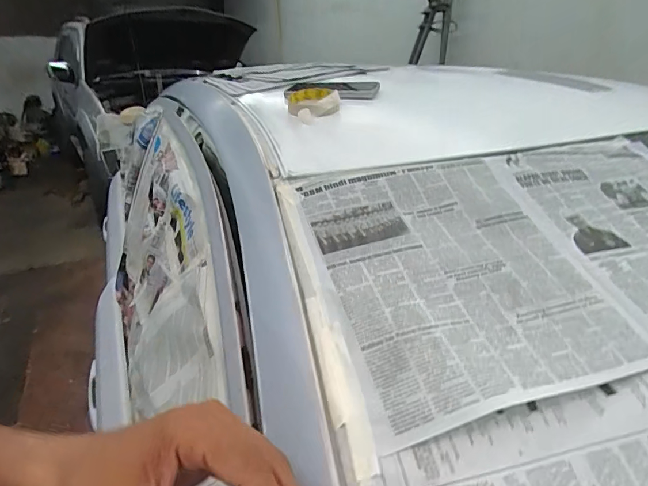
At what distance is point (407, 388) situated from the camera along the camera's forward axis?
31.7 cm

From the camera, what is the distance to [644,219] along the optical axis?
1.603ft

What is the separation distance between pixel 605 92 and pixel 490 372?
113.0 centimetres

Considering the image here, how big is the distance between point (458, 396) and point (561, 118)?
1.108m

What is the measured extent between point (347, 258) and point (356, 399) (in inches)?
5.45

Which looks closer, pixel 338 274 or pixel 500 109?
pixel 338 274

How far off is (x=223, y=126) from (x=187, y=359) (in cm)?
40.7

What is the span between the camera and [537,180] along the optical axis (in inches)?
20.02

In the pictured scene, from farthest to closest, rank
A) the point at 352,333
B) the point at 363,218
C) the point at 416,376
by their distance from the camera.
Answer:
the point at 363,218
the point at 352,333
the point at 416,376

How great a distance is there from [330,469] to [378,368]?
0.268ft

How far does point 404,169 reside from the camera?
0.503m

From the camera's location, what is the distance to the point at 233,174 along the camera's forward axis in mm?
670

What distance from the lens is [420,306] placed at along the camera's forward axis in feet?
1.214

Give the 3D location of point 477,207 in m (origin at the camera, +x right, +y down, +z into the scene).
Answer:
(0.174, -0.040, 0.470)

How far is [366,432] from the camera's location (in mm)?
306

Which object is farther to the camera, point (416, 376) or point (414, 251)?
point (414, 251)

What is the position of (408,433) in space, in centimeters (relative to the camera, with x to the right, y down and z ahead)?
(6.2, 13.8, 30.2)

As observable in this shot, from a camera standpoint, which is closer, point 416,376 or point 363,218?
point 416,376

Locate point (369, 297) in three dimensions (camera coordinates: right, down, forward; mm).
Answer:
(41, 49, 371)

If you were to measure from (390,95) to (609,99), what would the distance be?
2.258 ft

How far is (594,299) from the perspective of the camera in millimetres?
387

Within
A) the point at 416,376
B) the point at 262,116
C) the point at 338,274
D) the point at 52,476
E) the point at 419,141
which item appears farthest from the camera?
the point at 419,141

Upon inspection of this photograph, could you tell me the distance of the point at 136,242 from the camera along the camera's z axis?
80.9 centimetres
